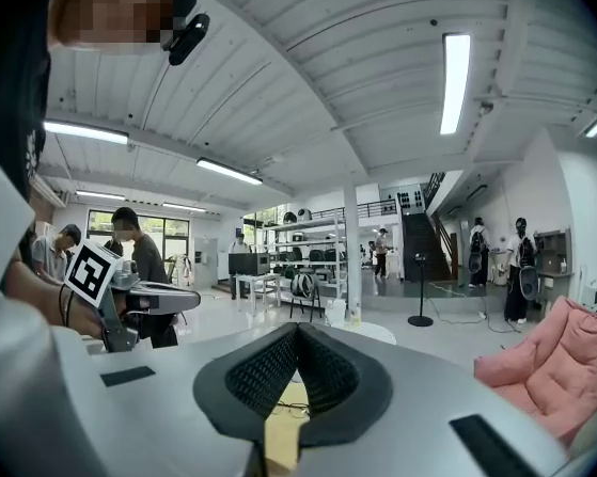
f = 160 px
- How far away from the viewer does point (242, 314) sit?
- approximately 300.7 cm
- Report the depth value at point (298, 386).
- approximately 44.0 cm
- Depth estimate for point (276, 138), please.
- approximately 224.5 cm
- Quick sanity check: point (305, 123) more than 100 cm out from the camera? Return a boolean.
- true
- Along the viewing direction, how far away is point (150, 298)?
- approximately 18.0 cm
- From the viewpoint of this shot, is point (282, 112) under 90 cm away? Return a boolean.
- false
